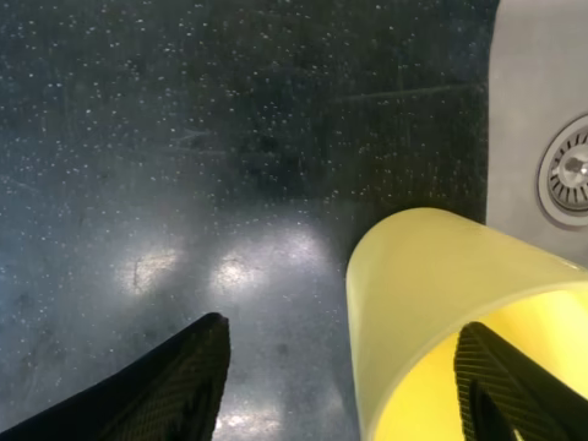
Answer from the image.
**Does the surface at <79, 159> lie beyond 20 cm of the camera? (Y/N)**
N.

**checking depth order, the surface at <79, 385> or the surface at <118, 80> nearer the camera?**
The surface at <118, 80>.

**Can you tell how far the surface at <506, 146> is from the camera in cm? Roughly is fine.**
Approx. 15 cm.

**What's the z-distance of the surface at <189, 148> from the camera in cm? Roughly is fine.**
Approx. 15 cm.

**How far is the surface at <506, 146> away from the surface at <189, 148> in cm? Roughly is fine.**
Approx. 12 cm.

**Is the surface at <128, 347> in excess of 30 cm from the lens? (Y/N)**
N.

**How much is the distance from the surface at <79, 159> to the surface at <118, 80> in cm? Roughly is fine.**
Approx. 3 cm.

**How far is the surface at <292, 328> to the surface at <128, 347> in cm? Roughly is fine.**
Approx. 7 cm.

